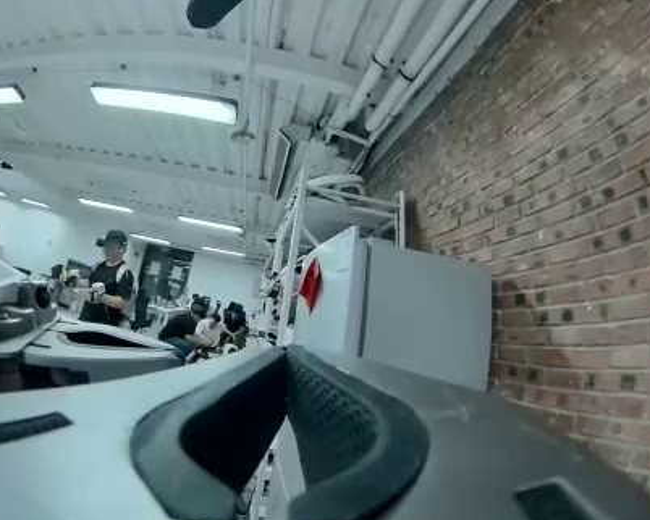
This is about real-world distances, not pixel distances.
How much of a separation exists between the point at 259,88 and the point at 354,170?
104.3 cm

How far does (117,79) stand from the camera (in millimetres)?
1293

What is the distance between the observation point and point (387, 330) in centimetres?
61.2

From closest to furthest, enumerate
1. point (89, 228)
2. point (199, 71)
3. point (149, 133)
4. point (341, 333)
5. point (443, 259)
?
1. point (341, 333)
2. point (443, 259)
3. point (199, 71)
4. point (149, 133)
5. point (89, 228)

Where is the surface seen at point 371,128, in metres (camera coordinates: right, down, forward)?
(0.325, -0.855, 1.470)

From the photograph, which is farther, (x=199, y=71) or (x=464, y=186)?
(x=199, y=71)

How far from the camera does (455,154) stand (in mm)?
1073

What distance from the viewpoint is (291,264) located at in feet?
3.674

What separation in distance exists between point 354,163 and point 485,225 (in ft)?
4.218

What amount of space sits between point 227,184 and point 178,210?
3.702ft

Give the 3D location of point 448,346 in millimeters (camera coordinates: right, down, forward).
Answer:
(356, 251, 674)

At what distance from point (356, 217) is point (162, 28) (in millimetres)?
1844

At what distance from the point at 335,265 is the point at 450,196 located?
0.776m

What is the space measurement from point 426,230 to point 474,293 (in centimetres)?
58.1

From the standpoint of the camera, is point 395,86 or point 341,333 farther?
point 395,86

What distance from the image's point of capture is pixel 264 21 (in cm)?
104.6

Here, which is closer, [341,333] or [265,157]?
[341,333]

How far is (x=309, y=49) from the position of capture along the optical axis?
126.6 cm

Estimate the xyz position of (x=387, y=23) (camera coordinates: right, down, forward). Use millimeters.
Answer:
(434, -1390, 1068)

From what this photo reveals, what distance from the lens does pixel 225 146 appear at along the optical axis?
2314 millimetres

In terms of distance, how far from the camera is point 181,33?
103.3cm

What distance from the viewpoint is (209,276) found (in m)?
3.907

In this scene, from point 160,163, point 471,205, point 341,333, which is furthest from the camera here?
point 160,163
